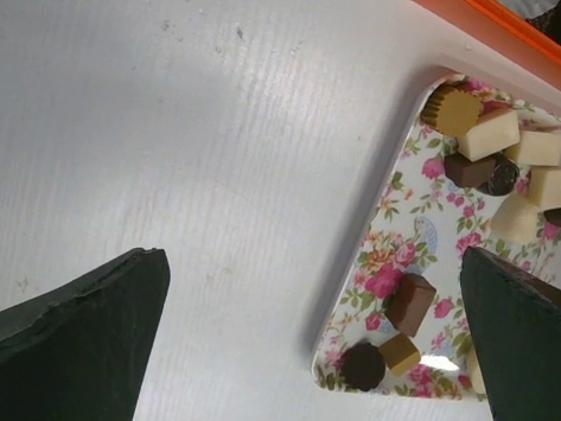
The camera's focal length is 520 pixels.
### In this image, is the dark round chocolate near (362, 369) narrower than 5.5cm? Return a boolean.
true

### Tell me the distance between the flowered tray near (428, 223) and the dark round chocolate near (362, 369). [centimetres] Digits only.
10.4

